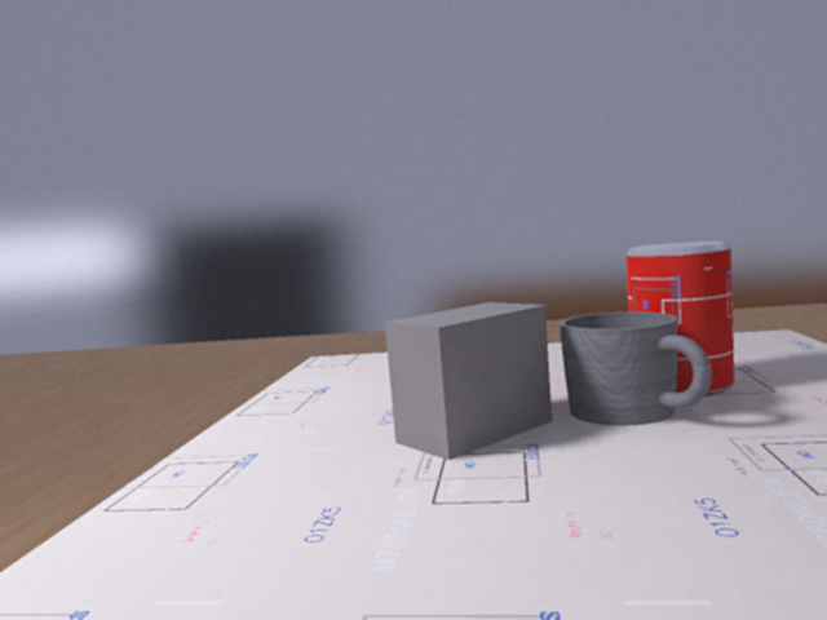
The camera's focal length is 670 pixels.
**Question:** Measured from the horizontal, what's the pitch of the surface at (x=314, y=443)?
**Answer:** 0°

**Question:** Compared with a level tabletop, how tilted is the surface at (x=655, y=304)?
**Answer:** 90°

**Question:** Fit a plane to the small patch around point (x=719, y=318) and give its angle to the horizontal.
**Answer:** 90°

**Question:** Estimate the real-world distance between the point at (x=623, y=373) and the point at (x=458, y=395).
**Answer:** 4 inches

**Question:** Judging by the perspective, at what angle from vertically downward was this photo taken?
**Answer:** 83°

